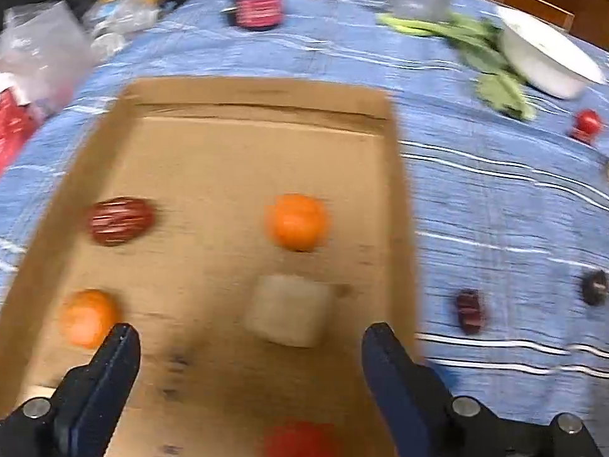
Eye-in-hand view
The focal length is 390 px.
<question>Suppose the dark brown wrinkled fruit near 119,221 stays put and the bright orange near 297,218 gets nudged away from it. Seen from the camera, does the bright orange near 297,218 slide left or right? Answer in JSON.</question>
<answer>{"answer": "right"}</answer>
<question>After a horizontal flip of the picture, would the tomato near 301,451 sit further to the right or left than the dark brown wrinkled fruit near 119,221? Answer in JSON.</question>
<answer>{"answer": "left"}</answer>
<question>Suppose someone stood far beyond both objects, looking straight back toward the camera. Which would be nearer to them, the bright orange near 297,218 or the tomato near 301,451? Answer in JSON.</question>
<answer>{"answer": "the bright orange"}</answer>
